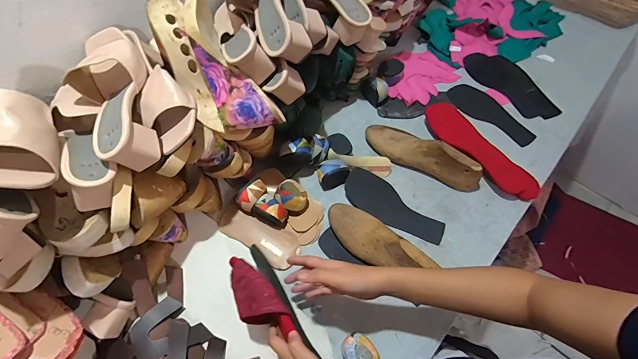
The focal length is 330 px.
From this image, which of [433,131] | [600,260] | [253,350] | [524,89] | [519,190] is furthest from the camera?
[600,260]

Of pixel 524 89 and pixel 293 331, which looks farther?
pixel 524 89

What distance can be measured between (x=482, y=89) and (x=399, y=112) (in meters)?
0.219

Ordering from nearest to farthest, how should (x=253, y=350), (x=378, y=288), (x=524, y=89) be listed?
(x=378, y=288) → (x=253, y=350) → (x=524, y=89)

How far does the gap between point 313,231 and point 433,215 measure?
0.775 ft

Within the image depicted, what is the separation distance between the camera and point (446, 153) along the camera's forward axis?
615 millimetres

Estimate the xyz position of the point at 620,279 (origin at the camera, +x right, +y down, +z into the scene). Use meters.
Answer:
(1.193, 0.395, 1.289)

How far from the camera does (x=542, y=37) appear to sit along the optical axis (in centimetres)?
83.3

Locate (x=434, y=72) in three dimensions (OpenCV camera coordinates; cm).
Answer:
(28.2, -26.3, 79.6)

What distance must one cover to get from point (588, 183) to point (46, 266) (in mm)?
1934

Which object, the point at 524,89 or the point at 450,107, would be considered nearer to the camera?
the point at 450,107

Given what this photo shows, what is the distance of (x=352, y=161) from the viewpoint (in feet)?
2.193

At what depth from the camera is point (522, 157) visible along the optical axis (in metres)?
0.699

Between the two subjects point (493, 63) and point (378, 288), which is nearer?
point (378, 288)

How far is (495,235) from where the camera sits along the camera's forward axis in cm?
61.3

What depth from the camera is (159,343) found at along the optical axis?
20.01 inches

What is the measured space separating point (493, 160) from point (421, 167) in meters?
0.144

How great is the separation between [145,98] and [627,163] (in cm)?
177.9

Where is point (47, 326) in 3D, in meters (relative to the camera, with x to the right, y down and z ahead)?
(-0.361, 0.196, 0.434)

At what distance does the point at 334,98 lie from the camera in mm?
742

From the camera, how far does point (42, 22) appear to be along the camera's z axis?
1.494ft

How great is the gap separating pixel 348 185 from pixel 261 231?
0.192m

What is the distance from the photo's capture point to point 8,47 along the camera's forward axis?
445 millimetres
